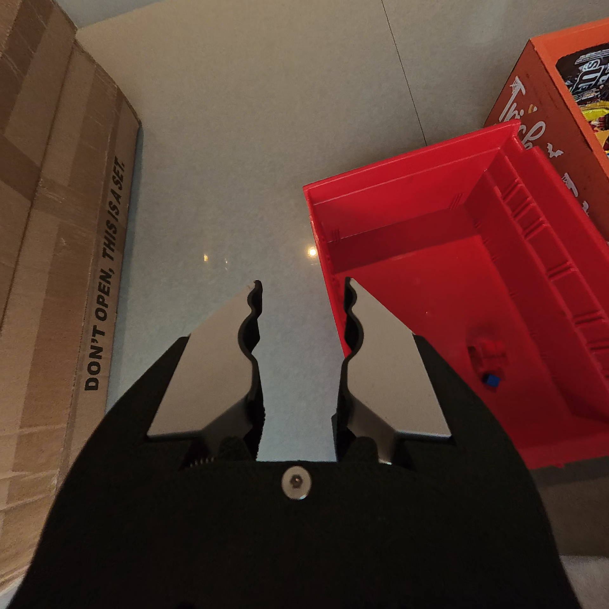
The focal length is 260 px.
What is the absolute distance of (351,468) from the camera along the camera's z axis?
0.052 m

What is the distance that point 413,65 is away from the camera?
416 mm

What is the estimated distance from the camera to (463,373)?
0.278 metres

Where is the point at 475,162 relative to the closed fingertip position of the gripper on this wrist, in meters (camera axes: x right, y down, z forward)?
(0.184, -0.138, 0.122)

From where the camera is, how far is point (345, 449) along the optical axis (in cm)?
26.4

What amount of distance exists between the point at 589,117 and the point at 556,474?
379 mm

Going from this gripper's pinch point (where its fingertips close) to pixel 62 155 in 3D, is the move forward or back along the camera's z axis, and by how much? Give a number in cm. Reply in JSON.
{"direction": "forward", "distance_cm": 17.6}

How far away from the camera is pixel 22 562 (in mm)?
232

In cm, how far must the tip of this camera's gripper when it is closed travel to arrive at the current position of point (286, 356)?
18.8

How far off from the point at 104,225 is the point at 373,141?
41.7cm

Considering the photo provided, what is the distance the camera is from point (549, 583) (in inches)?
1.63

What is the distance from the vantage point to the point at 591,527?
0.229 meters

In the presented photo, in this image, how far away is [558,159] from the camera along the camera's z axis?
25.3cm

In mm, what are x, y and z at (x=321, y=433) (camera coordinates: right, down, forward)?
(19, 147, 290)

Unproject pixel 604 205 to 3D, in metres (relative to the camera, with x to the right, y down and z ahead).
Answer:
(0.256, -0.085, 0.219)

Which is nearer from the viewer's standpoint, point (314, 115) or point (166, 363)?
point (166, 363)

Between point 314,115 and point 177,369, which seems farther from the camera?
point 314,115

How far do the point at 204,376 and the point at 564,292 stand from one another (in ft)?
1.022

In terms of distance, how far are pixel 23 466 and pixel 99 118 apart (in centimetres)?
46.6

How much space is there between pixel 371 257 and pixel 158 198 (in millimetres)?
370

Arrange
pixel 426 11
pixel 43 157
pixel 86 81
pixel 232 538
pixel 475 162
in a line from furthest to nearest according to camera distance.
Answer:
pixel 426 11 → pixel 86 81 → pixel 43 157 → pixel 475 162 → pixel 232 538

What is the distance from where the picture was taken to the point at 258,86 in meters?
0.467

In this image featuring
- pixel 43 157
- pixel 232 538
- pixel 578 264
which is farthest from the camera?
pixel 43 157

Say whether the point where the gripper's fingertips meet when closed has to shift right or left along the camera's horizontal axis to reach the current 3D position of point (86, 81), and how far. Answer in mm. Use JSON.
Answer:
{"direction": "left", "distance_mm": 325}

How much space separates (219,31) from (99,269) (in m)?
0.563

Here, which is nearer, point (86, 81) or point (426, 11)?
point (86, 81)

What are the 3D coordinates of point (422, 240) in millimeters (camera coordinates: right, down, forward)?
(152, -82, 329)
